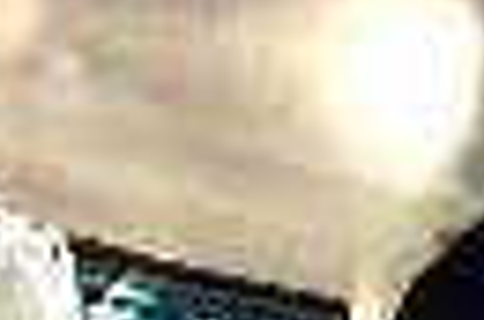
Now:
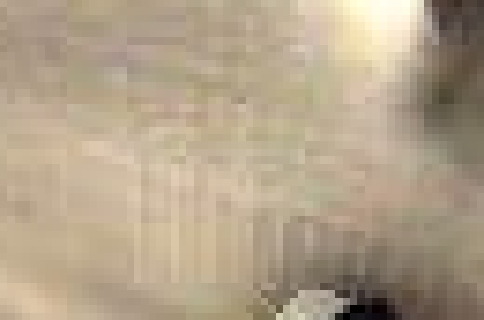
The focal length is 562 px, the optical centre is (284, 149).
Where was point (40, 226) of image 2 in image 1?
[174, 111]
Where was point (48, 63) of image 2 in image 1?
out of view
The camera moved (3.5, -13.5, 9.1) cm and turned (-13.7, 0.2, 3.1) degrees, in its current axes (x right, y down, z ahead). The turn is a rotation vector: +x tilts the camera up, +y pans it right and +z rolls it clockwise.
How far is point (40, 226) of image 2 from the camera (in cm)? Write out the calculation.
In image 1: (174, 111)
Lens distortion: too large to triangulate
Estimated depth ≈ 23.8 cm
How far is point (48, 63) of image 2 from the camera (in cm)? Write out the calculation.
In image 1: out of view, so can't triangulate
Estimated depth ≈ 19.4 cm
